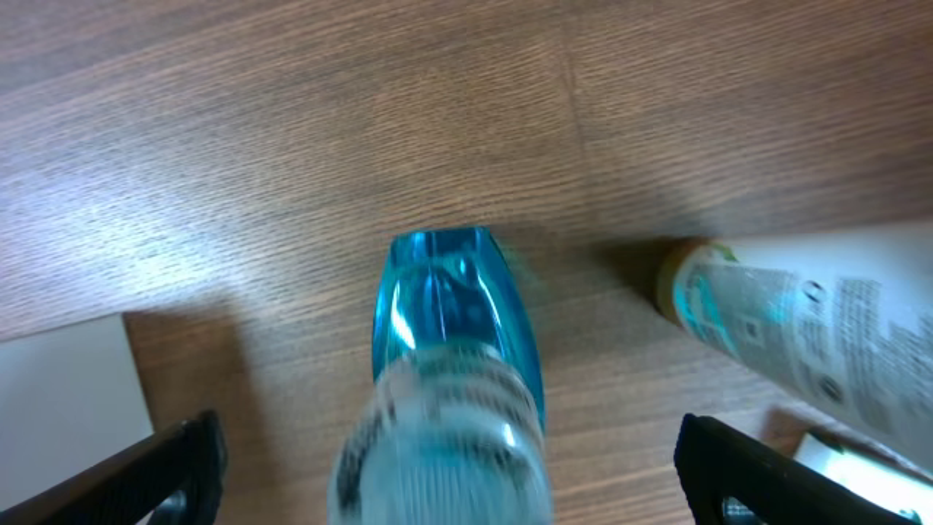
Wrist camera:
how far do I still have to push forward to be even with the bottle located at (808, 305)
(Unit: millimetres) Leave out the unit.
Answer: 37
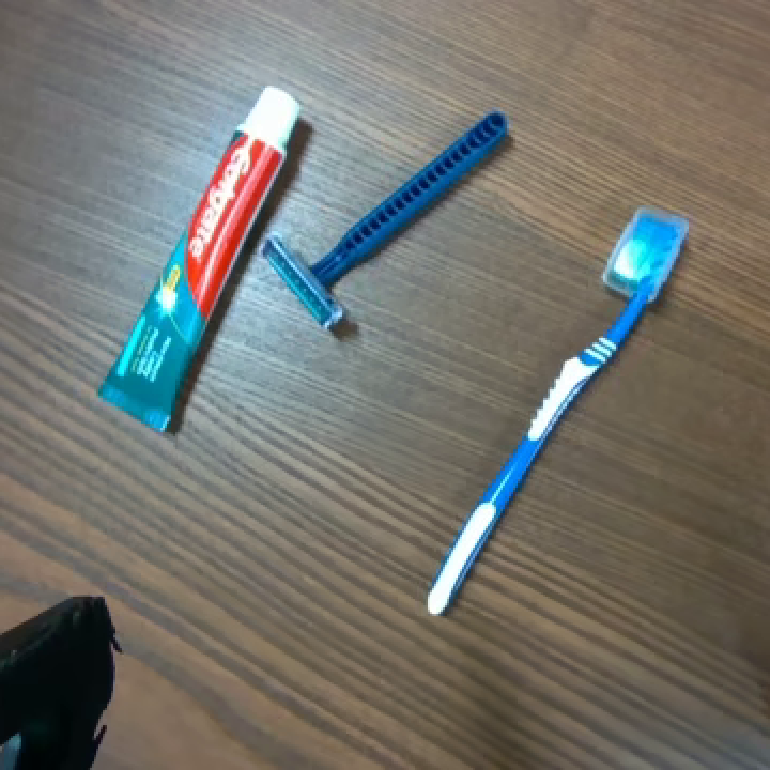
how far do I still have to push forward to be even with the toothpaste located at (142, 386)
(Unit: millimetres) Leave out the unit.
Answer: 181
